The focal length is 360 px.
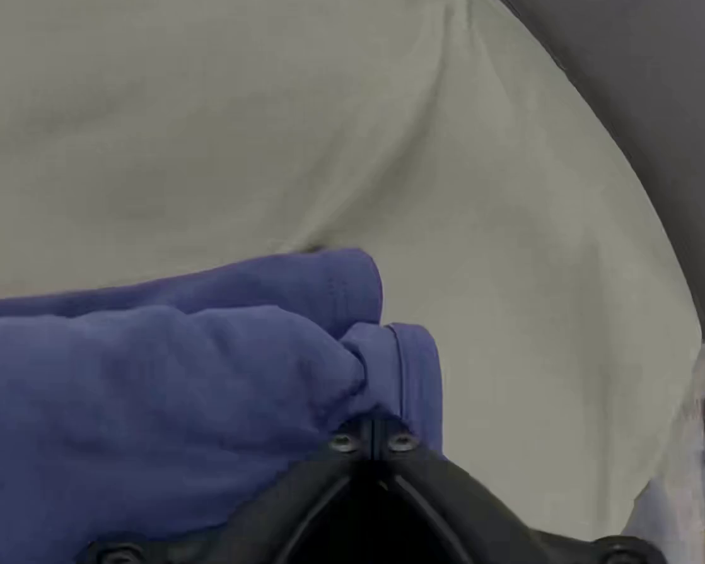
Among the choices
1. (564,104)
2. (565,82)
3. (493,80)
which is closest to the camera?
(493,80)

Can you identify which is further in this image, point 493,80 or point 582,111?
point 582,111

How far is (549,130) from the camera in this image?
15.22 inches

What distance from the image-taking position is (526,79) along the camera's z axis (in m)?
0.454

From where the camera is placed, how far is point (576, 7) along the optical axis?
0.618 meters

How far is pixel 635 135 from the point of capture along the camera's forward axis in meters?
0.589

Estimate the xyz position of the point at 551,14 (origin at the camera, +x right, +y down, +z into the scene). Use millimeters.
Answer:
(532, -714, 685)

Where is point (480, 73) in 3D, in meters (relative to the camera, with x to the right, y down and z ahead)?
(0.145, -0.237, 0.347)

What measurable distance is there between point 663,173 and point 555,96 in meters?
0.326

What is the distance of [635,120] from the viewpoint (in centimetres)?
58.0

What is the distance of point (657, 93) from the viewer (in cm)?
51.8

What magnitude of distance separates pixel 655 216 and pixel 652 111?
0.786 ft

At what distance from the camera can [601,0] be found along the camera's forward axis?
0.552m

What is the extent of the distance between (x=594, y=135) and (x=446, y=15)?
1.220 feet

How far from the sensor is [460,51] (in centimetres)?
34.9

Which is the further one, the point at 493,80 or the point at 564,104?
the point at 564,104

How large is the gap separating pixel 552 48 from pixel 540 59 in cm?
20.0

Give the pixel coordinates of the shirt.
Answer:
(26, 394)
